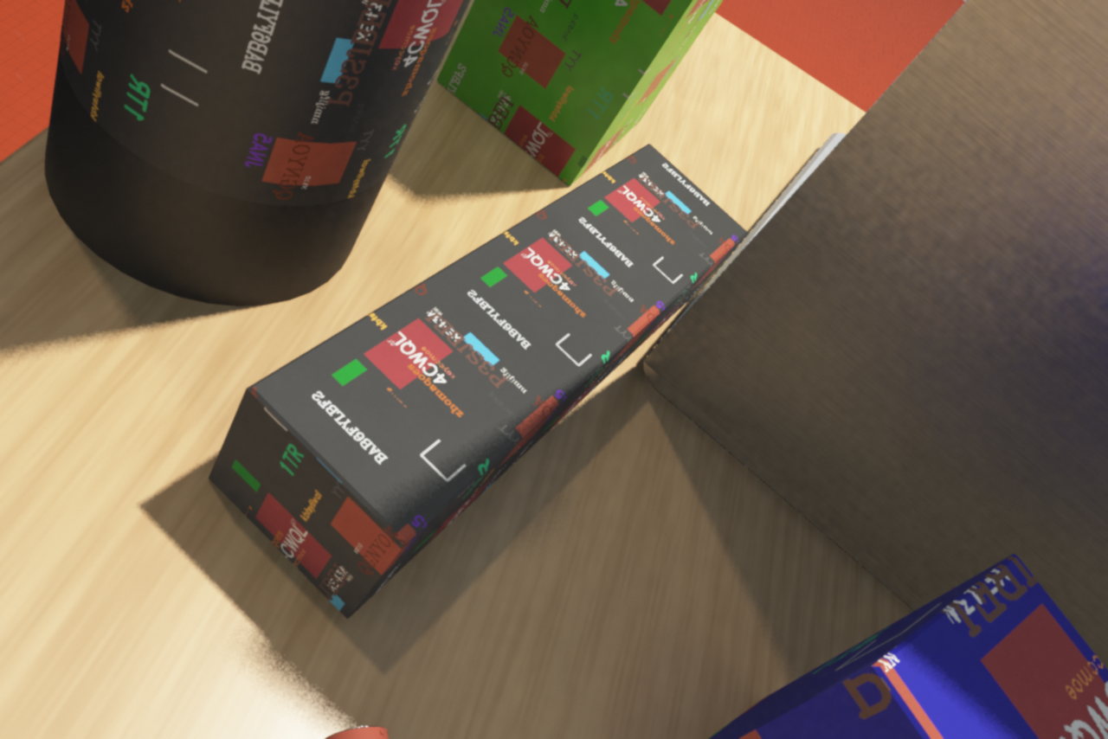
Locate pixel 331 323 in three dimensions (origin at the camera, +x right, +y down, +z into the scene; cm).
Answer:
(-6.4, -1.3, 27.7)

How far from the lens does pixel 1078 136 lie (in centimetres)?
18.5

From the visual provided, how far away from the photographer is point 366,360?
0.731 feet

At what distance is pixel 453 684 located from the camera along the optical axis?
22.9 cm

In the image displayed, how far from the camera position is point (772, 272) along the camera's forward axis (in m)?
0.257

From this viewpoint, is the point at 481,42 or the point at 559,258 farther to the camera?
the point at 481,42

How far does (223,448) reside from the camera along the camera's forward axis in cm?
22.0

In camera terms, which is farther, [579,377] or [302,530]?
[579,377]

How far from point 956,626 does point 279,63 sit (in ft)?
0.583

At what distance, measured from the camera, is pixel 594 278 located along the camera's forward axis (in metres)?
0.281

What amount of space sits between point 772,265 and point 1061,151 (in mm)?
80

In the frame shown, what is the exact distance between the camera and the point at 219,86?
8.22 inches

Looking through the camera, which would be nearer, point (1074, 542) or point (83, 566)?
point (83, 566)

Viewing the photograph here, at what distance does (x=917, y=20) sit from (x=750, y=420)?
3.144 metres

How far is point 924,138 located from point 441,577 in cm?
15.3

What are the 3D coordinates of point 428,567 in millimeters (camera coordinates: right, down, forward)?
(-32, 50, 244)

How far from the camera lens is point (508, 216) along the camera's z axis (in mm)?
344
